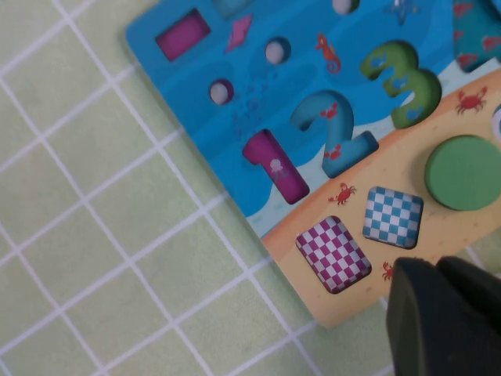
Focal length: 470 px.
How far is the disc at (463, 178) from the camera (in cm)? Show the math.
Physical span ~ 3.4 cm
Opposite edges: (463, 135), (463, 210)
Span in the image = 210 - 135 = 75 px
Distance from the camera = focal length * physical span / span in the image = 470 * 3.4 / 75 = 21.3 cm
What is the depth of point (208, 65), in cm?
23.5
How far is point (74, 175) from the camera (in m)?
0.25
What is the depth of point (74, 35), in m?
0.25
